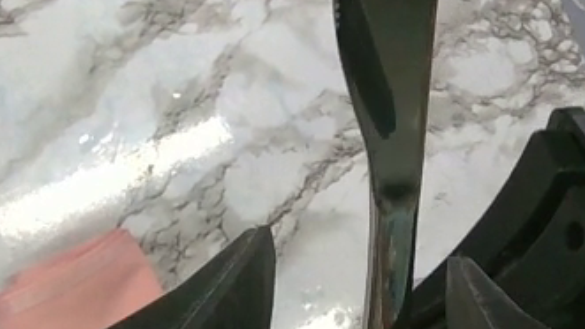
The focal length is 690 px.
### Check: the pink cloth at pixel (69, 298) lies to the left of the end effector?
A: No B: Yes
B

### Going 16 cm along the direction the fingers point: short of the pink cloth still?
A: No B: Yes
A

